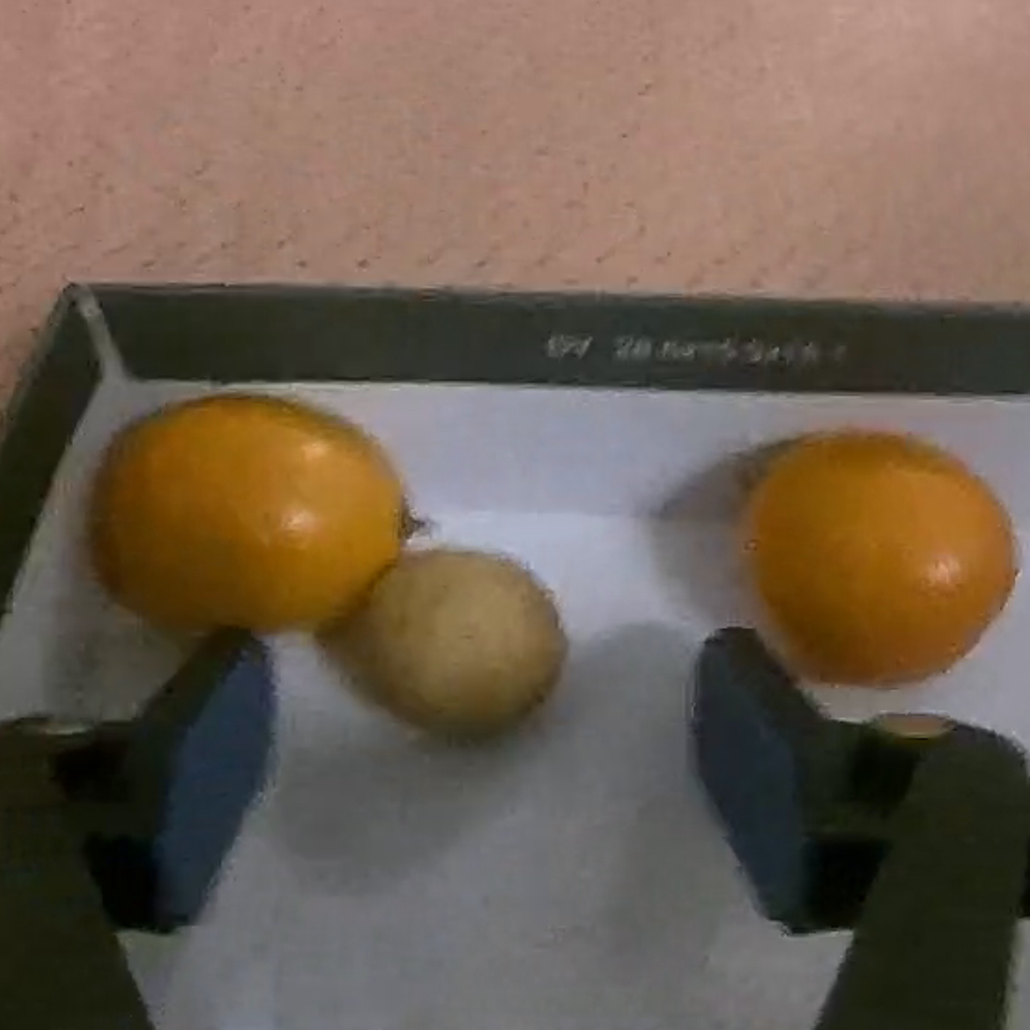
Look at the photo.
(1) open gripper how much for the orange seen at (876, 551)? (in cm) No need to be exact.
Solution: 3 cm
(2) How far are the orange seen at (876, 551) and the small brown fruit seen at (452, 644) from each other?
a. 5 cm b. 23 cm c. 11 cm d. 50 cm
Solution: a.
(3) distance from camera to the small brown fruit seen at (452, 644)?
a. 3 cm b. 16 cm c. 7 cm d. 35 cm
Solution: b.
